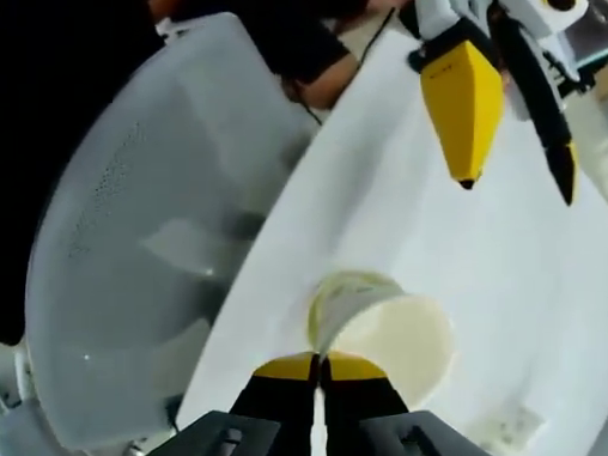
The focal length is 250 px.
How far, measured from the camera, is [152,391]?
0.814 feet

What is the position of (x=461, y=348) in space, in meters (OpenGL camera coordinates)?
(0.183, -0.140, -0.231)

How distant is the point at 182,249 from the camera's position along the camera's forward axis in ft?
0.794

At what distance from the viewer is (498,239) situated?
259mm

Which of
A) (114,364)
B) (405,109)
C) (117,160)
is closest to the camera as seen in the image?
(117,160)

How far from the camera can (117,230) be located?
0.174 m

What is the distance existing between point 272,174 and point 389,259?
0.163m

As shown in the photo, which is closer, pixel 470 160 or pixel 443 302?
pixel 470 160

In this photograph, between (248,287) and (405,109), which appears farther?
(405,109)

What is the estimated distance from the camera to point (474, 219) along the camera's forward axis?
26.5cm

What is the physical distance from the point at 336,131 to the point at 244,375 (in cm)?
29.4

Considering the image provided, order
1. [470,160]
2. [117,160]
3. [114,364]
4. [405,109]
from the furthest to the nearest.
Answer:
[405,109]
[114,364]
[117,160]
[470,160]

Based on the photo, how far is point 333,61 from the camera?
0.512 meters

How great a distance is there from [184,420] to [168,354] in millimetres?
89

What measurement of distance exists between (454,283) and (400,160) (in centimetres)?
15.6

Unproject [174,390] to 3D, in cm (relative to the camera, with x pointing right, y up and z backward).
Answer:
(-19.1, -22.9, -27.5)

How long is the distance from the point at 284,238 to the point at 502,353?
0.318 meters

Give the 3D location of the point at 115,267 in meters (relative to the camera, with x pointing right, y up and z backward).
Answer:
(-0.171, -0.033, -0.182)

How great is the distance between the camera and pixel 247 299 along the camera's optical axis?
0.247 metres

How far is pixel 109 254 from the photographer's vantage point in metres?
0.173

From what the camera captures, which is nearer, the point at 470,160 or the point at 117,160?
the point at 470,160

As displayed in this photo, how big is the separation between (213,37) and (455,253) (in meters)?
0.326

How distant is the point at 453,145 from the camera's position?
0.214 ft
